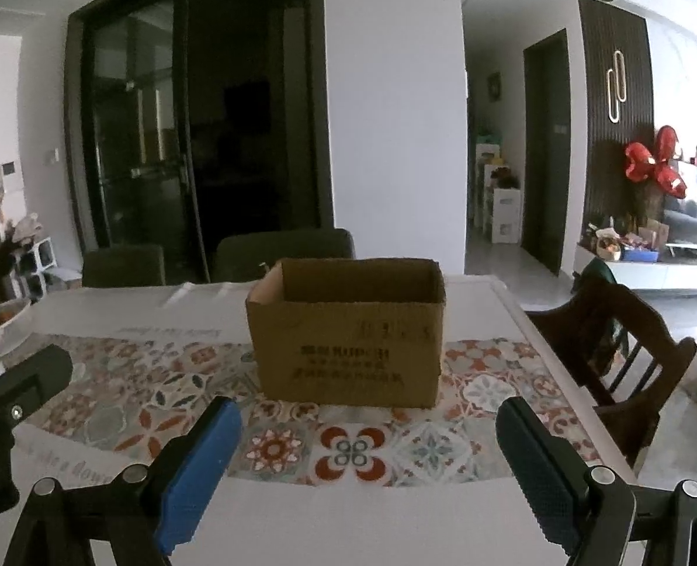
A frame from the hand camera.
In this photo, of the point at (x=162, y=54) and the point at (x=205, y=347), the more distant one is the point at (x=162, y=54).
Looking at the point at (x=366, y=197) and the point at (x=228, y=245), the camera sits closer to the point at (x=228, y=245).
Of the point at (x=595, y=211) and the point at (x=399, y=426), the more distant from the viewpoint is the point at (x=595, y=211).
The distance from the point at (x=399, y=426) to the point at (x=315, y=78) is 1.4 m.
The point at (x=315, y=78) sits 1.3 m from the camera.
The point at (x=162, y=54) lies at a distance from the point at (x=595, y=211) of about 2.9 m.
